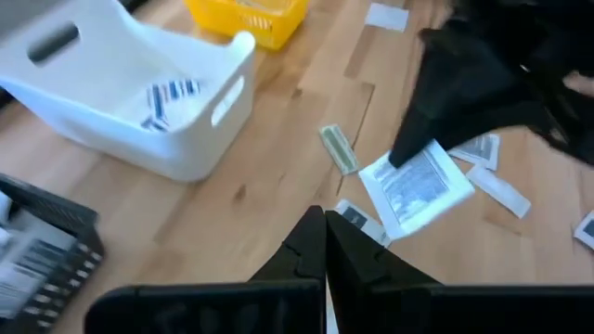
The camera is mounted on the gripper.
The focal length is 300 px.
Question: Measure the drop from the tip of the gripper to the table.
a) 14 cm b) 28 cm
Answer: a

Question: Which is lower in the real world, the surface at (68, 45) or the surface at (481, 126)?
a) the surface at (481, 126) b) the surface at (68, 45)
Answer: b

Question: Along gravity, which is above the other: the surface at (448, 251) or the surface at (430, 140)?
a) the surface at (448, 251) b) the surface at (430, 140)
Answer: b

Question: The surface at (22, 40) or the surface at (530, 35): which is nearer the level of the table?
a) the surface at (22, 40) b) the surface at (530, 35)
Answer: a

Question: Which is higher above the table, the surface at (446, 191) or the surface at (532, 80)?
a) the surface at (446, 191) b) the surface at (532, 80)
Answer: b

